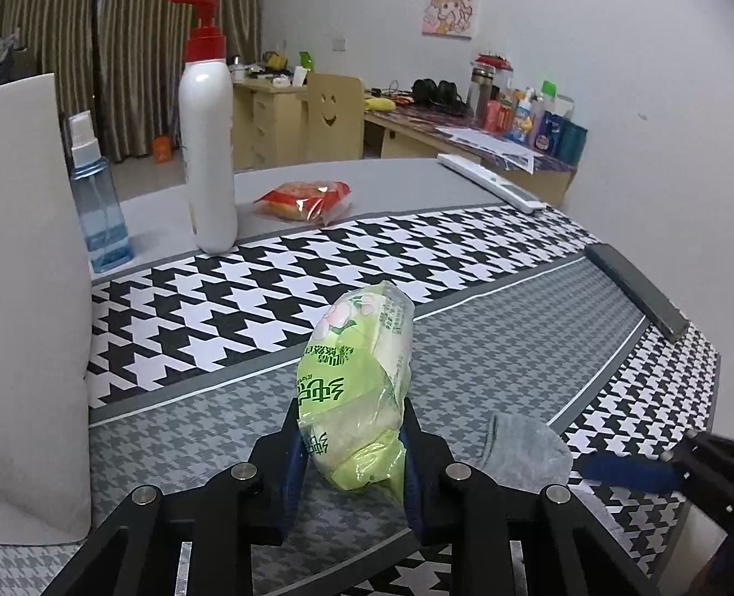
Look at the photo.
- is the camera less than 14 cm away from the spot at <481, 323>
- no
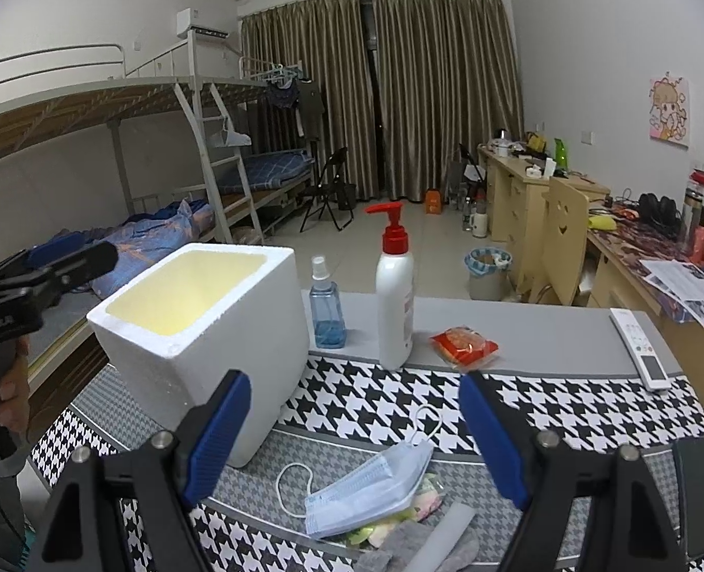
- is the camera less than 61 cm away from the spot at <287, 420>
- yes
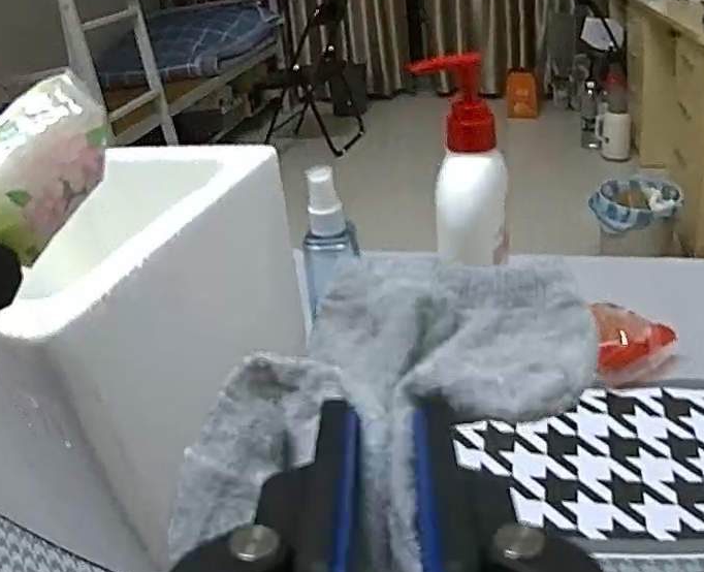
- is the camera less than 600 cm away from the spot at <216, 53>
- yes
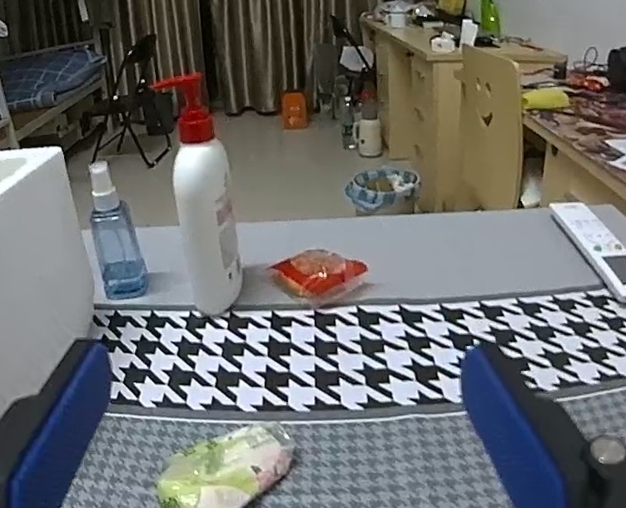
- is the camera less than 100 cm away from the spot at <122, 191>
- no
